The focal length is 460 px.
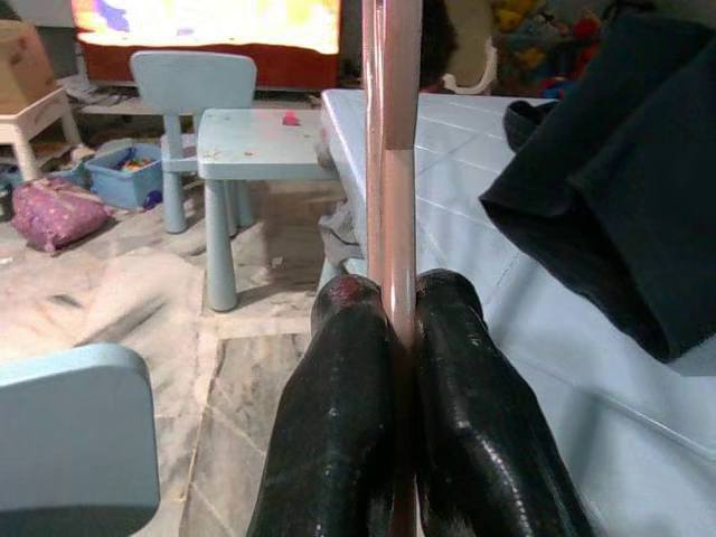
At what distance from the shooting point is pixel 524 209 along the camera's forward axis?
27.6 cm

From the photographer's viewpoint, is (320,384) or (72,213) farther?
(72,213)

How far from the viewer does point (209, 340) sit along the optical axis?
117.3cm

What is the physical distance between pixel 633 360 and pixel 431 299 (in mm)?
149

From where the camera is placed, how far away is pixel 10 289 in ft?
4.18

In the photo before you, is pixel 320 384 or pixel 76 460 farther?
pixel 76 460

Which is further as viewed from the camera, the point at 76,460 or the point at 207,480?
the point at 207,480

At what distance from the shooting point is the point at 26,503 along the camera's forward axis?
1.005 feet

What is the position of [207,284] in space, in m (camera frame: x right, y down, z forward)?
(-0.462, 0.051, 1.352)

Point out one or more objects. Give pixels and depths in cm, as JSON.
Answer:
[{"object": "bar", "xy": [392, 167], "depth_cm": 9.0}]

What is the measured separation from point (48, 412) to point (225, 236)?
34.80 inches

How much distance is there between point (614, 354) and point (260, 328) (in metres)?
1.11

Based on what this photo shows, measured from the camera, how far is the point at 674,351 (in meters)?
0.19

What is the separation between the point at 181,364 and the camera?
43.36 inches

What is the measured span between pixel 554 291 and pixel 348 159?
0.836 feet

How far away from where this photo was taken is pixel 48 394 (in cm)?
28.6

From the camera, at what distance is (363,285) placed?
0.293 ft

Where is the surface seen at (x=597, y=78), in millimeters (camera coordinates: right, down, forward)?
(144, -115, 274)
